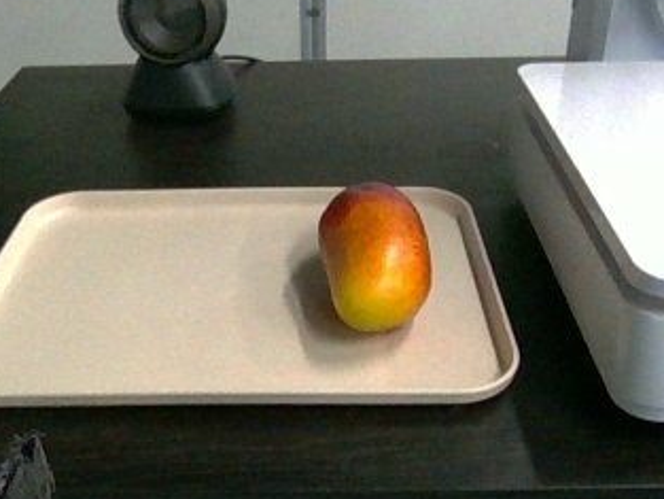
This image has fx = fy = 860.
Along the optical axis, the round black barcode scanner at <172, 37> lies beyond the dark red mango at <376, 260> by 280 mm.
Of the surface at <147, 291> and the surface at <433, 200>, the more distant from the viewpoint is the surface at <433, 200>.
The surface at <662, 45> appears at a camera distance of 659 mm.
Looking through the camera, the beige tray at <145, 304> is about 498 mm away.
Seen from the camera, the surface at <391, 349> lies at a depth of 457 mm.
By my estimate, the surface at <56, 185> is 641 mm from the camera.
